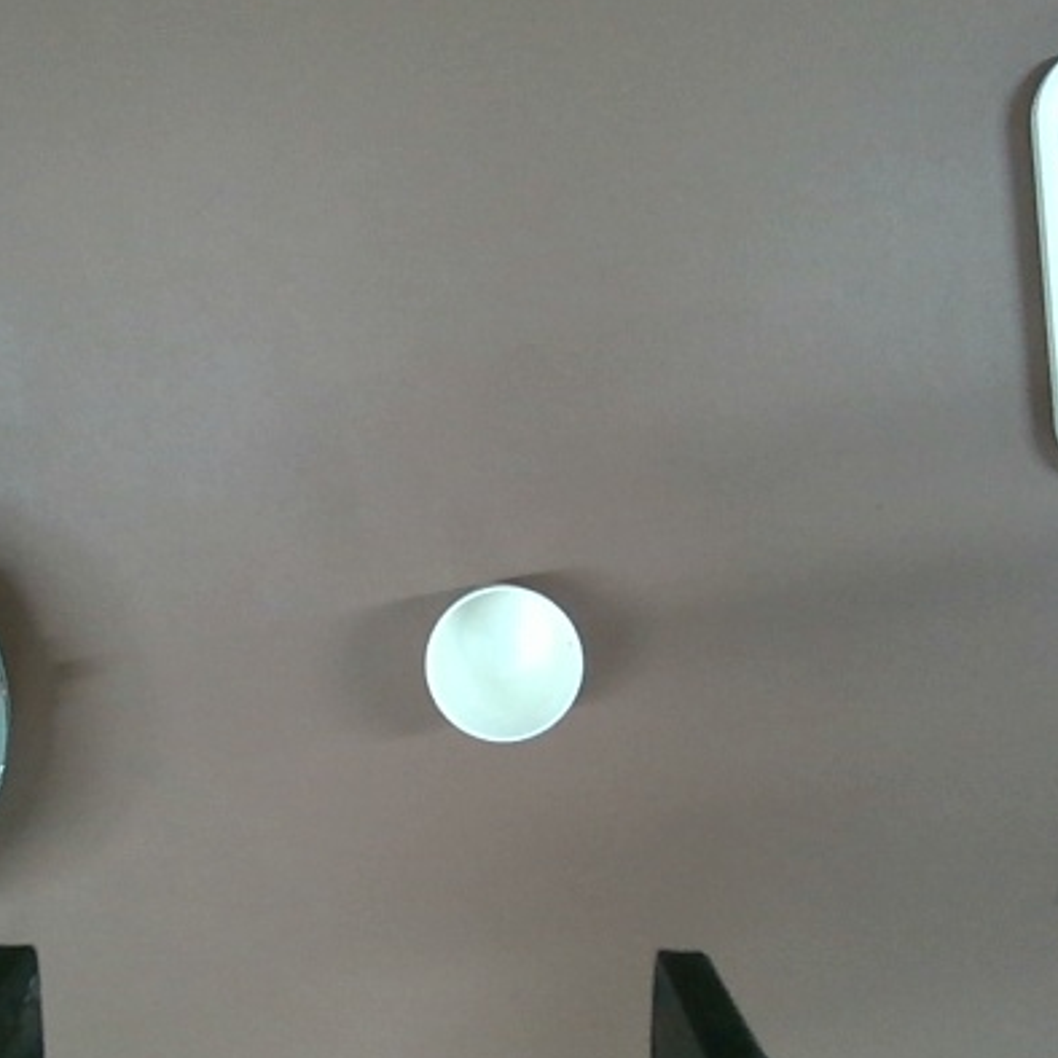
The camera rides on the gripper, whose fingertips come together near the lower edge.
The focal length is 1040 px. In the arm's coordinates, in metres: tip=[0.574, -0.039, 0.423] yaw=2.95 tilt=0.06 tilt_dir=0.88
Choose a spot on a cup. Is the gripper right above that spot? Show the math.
Cup: at (506, 648)
Where the gripper would land: (416, 615)
Gap right in the image ≈ 0.046 m
Gap up in the image ≈ -0.006 m
Image right, in the arm's axes = (cos(yaw), sin(yaw)) = (cos(2.95), sin(2.95)) = (-0.982, 0.190)
Image up, in the arm's axes = (-sin(yaw), cos(yaw)) = (-0.190, -0.982)
Move = gap right × image right + gap up × image up = 0.046 × (-0.982, 0.190) + (-0.006) × (-0.190, -0.982) = (-0.044, 0.015) m
Target = tip + move = (0.574, -0.039) + (-0.044, 0.015) = (0.530, -0.024) m
Length of the move = √((-0.044)² + 0.015²) = 0.046 m
Lined up (within 0.02 m)? 0.046 ≥ 0.02, so no
